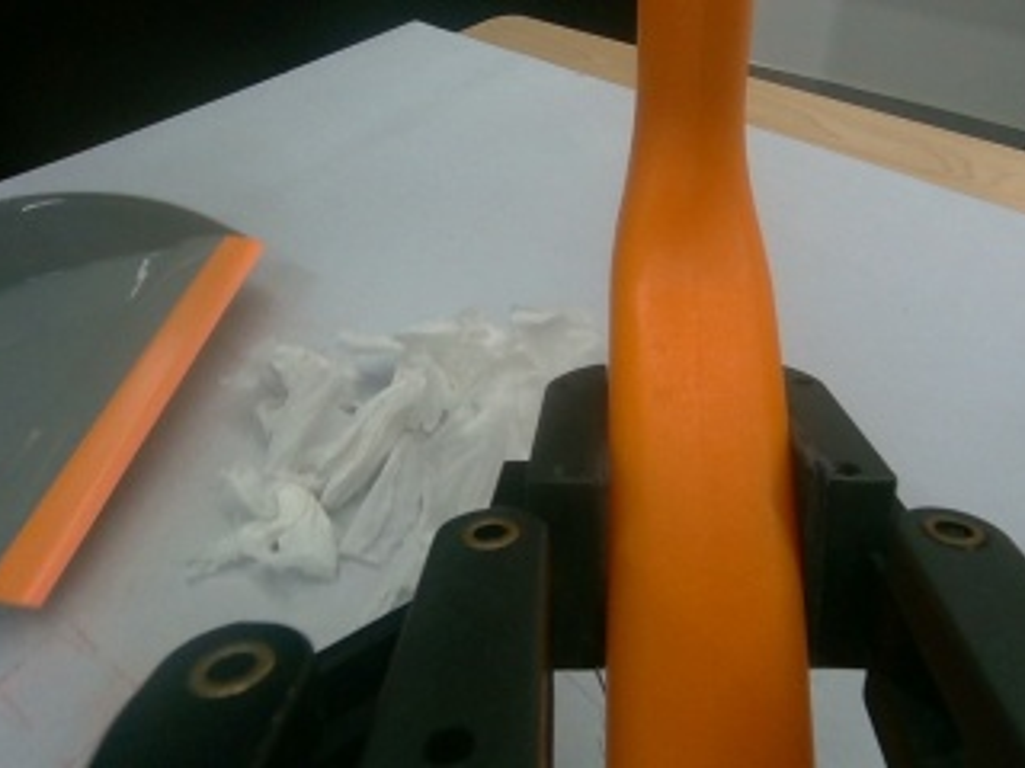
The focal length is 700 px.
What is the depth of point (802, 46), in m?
1.734
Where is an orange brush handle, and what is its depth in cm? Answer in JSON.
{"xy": [709, 708], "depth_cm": 7.0}
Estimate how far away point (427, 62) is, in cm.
51.3
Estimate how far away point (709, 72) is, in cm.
9.8
